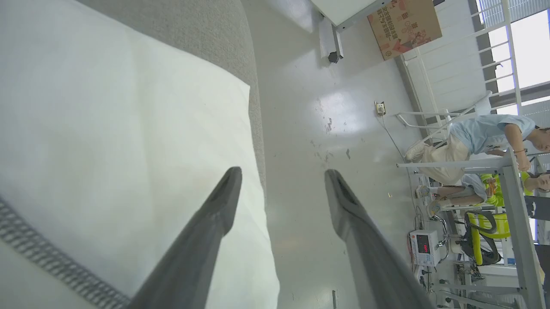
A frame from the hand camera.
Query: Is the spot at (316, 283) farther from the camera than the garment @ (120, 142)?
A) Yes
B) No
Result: A
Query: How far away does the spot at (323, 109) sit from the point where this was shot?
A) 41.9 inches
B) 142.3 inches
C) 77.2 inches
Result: A
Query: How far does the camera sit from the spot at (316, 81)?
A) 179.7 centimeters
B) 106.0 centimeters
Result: B
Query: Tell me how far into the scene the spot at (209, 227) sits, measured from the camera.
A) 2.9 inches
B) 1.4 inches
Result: A
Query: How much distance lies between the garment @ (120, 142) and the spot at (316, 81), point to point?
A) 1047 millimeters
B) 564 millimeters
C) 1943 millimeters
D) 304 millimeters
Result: A
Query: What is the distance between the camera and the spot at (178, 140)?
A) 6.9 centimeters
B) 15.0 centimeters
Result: B
